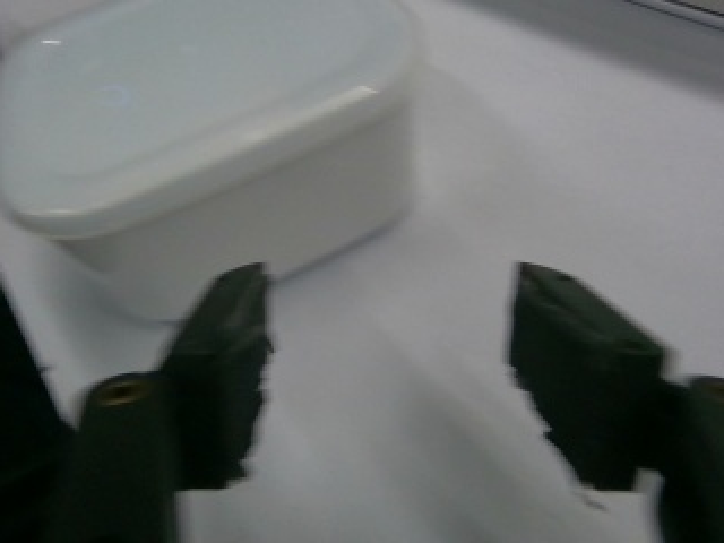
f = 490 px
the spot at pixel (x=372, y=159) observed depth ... 16.7 cm
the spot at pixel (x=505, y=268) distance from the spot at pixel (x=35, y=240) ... 19.6 cm
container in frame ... yes
